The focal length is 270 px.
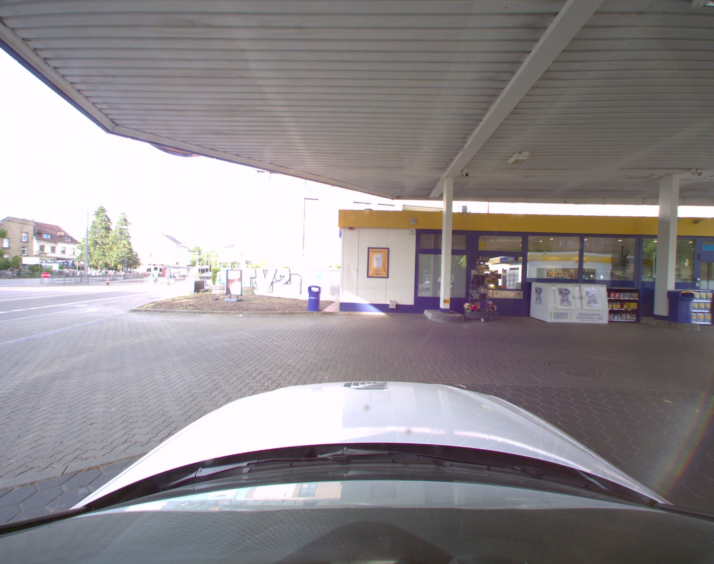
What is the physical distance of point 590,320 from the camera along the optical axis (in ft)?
27.0

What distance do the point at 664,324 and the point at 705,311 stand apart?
237 centimetres

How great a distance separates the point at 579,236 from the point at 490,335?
5.74 m

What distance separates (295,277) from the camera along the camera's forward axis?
52.5 feet

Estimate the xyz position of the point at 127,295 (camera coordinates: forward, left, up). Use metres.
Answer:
(19.88, 17.49, -1.07)

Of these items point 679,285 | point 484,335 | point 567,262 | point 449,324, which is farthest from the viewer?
point 567,262

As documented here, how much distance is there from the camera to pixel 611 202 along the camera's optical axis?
10.6 m

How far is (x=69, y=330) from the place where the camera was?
25.7 ft

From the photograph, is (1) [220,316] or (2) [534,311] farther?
(1) [220,316]

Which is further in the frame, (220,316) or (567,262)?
(567,262)

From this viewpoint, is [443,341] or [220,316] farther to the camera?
[220,316]

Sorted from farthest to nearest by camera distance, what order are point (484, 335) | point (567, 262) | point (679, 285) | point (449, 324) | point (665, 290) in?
point (567, 262), point (679, 285), point (665, 290), point (449, 324), point (484, 335)

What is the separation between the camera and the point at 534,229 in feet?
29.7

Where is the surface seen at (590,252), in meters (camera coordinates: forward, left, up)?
(14.03, -12.02, 1.46)

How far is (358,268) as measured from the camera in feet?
30.8

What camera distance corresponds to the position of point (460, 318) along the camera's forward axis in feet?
25.9

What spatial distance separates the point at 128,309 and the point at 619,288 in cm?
1955

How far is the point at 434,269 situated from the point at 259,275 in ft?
43.3

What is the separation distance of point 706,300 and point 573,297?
4.38m

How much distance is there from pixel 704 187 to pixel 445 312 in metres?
10.0

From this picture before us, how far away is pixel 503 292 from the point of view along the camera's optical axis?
9224mm

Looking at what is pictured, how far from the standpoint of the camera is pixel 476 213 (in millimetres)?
9124

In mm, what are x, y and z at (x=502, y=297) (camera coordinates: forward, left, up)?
(9231, -4835, -568)
